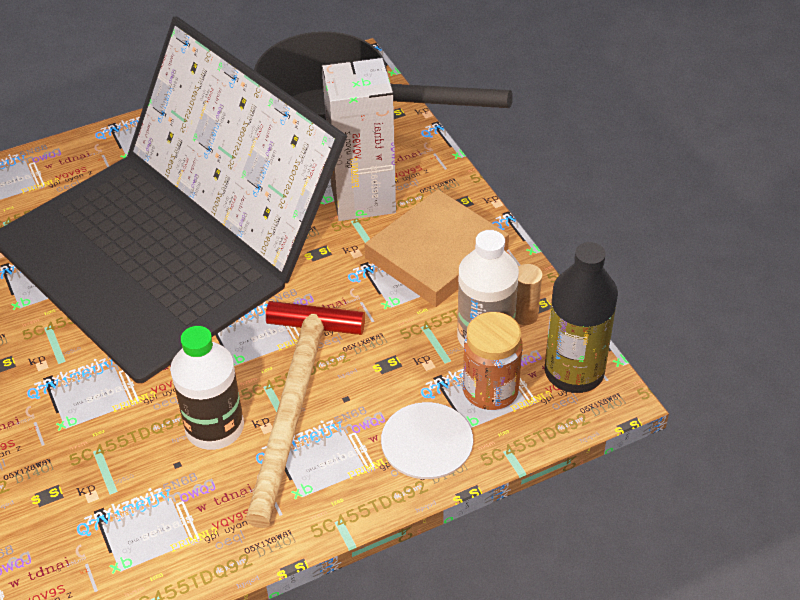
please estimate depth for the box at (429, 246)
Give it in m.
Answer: 1.50m
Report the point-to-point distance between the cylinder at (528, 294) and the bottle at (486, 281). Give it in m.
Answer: 0.09m
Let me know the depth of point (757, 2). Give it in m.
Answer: 3.43m
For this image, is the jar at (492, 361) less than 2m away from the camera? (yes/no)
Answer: yes
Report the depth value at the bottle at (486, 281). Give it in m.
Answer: 1.34m
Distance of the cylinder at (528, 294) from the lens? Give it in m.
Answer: 1.41m
